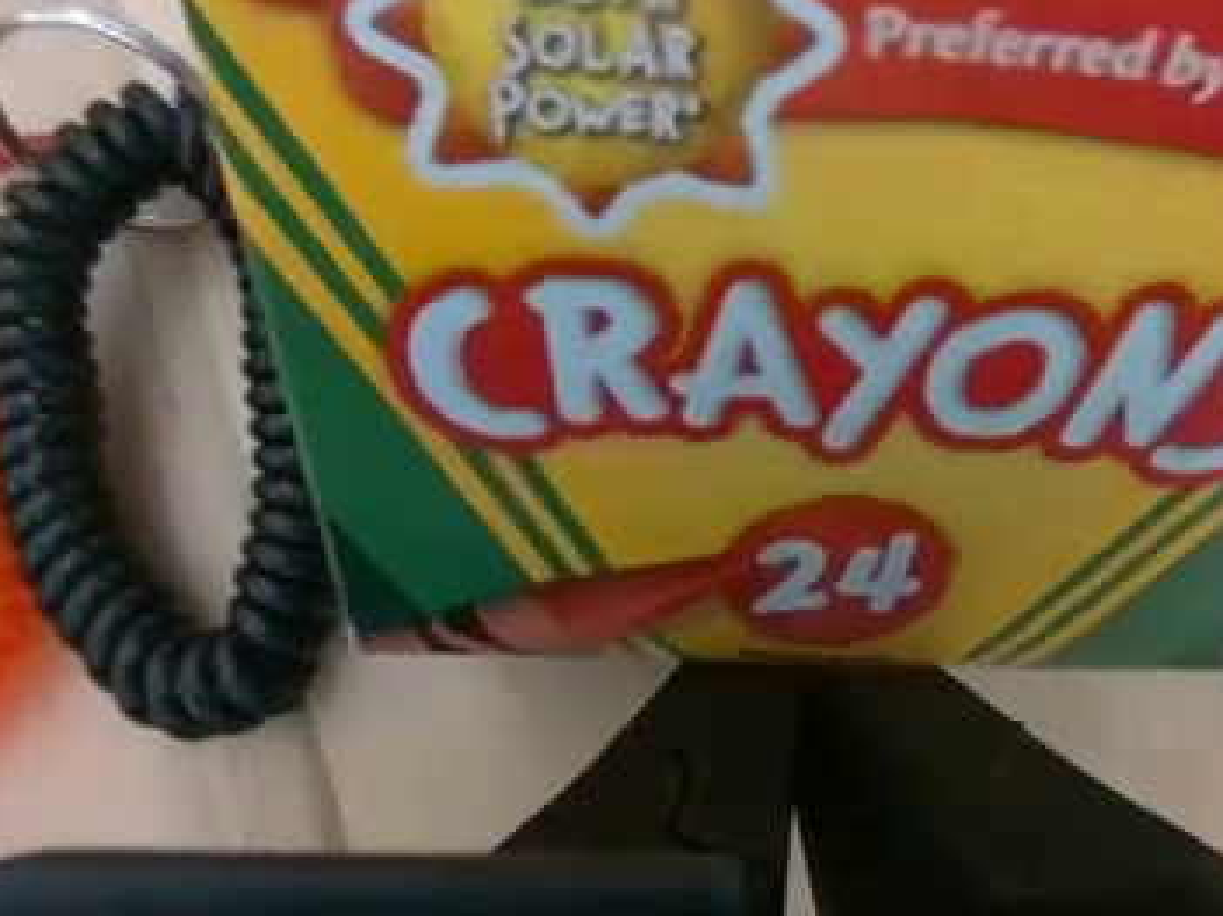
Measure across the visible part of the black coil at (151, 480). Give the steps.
True size ≈ 5.9 cm
Endpoints: (56, 139), (222, 733)
Size in pixels = √((222 − 56)² + (733 − 139)²) = 617 px
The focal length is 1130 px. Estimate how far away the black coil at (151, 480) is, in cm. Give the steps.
Depth = focal length × true size / size in pixels = 1130 × 5.9 / 617 = 10.8 cm
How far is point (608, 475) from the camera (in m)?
0.07
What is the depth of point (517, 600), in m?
0.07
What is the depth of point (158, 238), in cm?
11.7
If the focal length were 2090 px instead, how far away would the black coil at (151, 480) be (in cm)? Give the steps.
Depth = focal length × true size / size in pixels = 2090 × 5.9 / 617 = 20.0 cm
